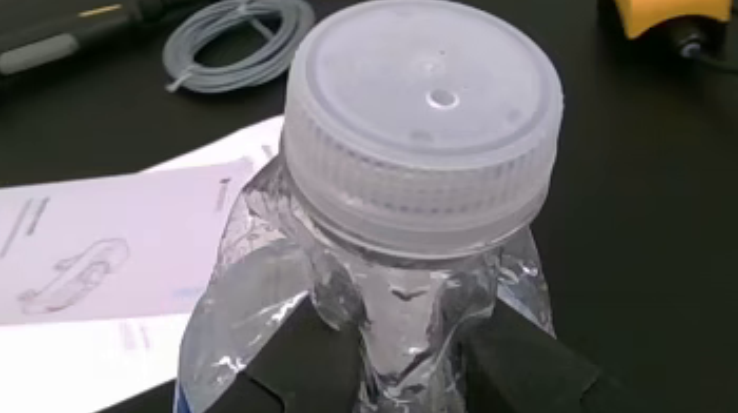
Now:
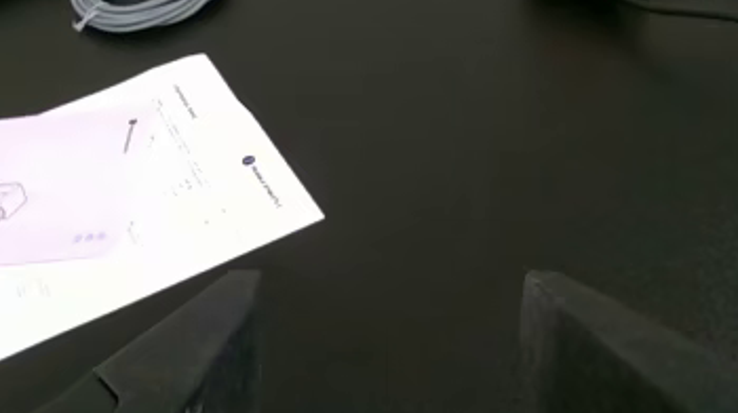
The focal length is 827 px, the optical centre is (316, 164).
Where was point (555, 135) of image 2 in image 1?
[631, 196]
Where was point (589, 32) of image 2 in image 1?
[664, 91]
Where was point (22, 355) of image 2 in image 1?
[127, 402]
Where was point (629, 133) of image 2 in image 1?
[705, 194]
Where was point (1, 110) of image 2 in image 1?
[102, 168]
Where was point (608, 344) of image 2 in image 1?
on the gripper
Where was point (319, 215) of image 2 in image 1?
hidden
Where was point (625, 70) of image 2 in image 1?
[701, 130]
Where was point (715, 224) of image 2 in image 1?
out of view
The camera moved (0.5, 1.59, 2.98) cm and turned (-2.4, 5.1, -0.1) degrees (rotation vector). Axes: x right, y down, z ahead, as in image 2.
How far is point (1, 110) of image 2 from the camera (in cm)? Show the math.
Same point in image 1: (102, 168)
Lens distortion: small
With the camera's turn undone = (102, 168) rotated by (2.4, -5.1, 0.1) degrees = (21, 133)
Shift in y = 133 - 110 = 23 px
Pixels from centre = 133 - 164 = -31 px
Depth = (focal length * move down - pixels from centre * move ahead) / shift = (827 * 1.59 - (-31) * 2.98) / 23 = (1314.93 - (-92.38)) / 23 = 1407.31 / 23 = 61.2 cm
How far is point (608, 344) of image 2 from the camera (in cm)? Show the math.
Same point in image 1: it moves with the camera, so can't triangulate
Depth ~ 8.1 cm
